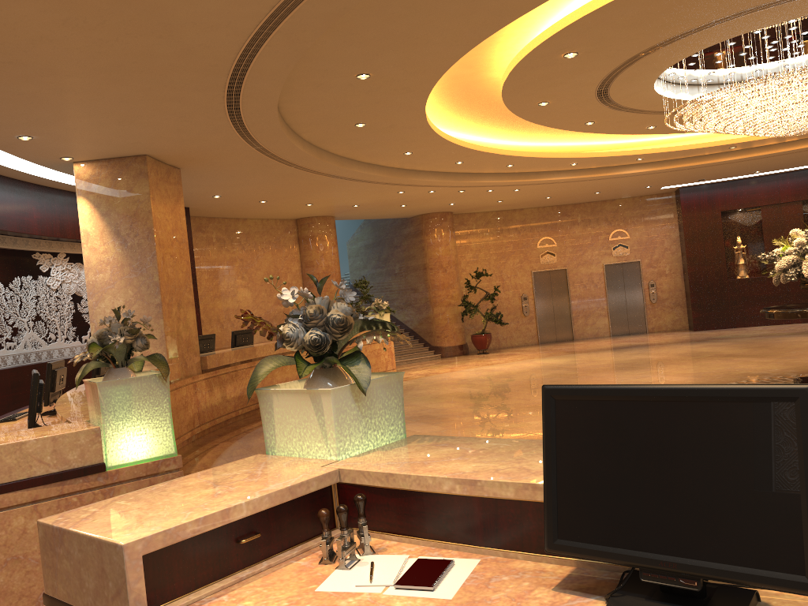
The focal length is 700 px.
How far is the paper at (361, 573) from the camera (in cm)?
193.8
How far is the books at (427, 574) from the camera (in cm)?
186.4
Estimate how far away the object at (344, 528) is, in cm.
207.7
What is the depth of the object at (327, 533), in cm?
206.5
